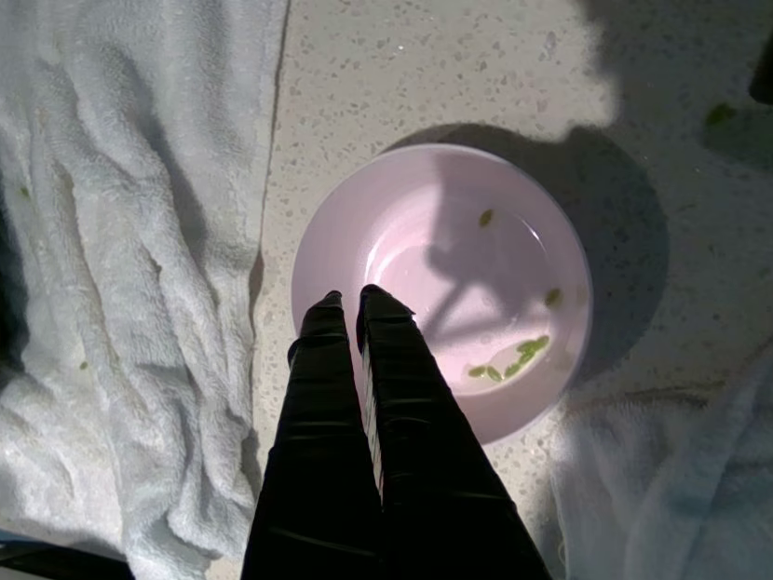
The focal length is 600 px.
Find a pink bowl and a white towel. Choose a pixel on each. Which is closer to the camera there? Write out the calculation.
Pink bowl: pixel (438, 226), depth ≈ 26.6 cm
White towel: pixel (128, 82), depth ≈ 29.7 cm
Depths: 26.6 < 29.7
Answer: pink bowl
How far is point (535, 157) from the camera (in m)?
0.25
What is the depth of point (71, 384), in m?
0.38
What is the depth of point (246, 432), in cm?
33.7
